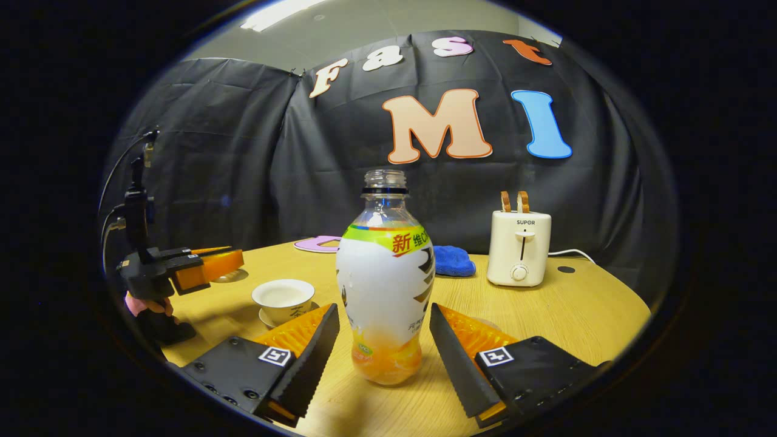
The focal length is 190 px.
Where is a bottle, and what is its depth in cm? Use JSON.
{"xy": [384, 264], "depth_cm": 11.0}
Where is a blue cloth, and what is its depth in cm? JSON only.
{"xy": [451, 257], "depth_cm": 51.6}
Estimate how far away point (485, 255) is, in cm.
63.5
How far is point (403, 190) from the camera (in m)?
0.128
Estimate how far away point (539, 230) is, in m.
0.309
